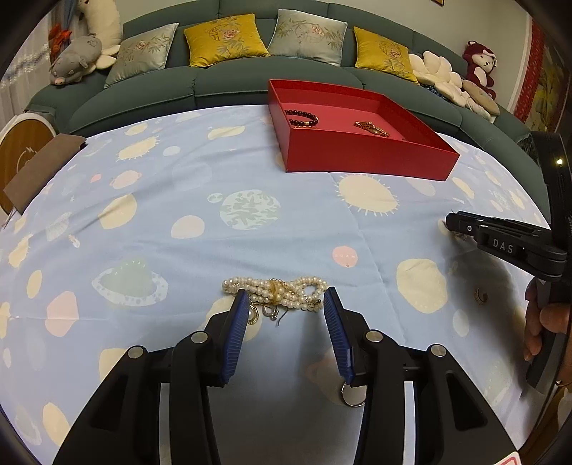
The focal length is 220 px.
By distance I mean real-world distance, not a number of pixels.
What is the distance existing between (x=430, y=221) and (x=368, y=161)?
9.3 cm

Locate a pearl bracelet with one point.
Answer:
(277,288)

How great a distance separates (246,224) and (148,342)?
0.374 feet

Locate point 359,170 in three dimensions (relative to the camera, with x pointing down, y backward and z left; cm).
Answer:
(-7.8, -22.9, -8.1)

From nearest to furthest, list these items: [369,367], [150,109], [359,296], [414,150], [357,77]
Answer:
[369,367] → [359,296] → [414,150] → [150,109] → [357,77]

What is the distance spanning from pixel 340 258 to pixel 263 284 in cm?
6.0

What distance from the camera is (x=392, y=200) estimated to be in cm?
20.9

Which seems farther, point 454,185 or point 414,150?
point 454,185

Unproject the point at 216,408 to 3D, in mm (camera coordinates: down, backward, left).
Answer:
(93, -92, 39)

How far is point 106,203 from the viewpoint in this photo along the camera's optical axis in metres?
0.176

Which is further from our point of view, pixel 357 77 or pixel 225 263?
pixel 357 77

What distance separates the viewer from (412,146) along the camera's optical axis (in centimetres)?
20.5

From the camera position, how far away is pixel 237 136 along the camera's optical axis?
0.864 feet

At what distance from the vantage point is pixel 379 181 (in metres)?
0.227

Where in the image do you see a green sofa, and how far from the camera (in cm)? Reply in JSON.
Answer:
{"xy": [215, 82], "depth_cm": 66.3}

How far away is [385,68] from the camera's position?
89.5 centimetres

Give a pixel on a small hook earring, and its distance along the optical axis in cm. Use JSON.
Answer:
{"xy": [266, 313], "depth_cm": 13.1}

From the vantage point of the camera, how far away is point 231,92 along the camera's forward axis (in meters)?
0.687

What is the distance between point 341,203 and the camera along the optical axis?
7.78 inches

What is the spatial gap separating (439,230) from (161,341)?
0.259m
